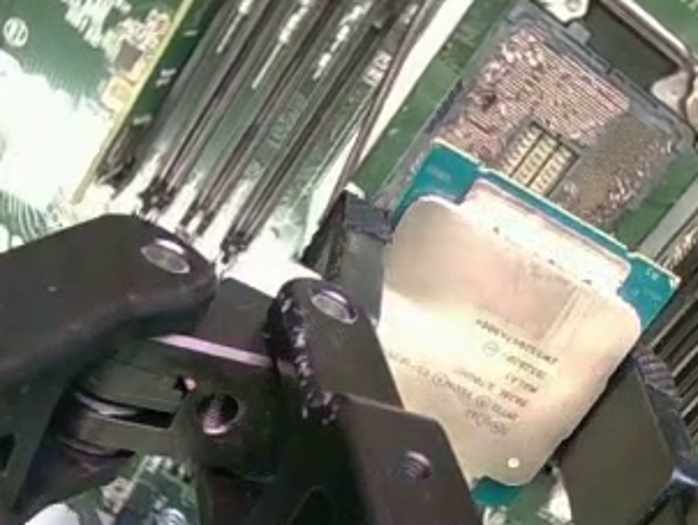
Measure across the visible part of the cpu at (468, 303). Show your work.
Physical size ≈ 4.4 cm
Edges: (386, 243), (596, 398)
Size in pixels = √((596 - 386)² + (398 - 243)²) = 261 px
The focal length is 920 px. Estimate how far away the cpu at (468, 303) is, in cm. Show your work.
Depth = focal length · physical size / size in pixels = 920 · 4.4 / 261 = 15.5 cm
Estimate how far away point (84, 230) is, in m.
0.104
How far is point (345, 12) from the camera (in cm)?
19.7
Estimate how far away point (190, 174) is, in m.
0.210
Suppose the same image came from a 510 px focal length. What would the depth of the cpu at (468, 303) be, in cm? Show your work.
Depth = focal length · physical size / size in pixels = 510 · 4.4 / 261 = 8.6 cm
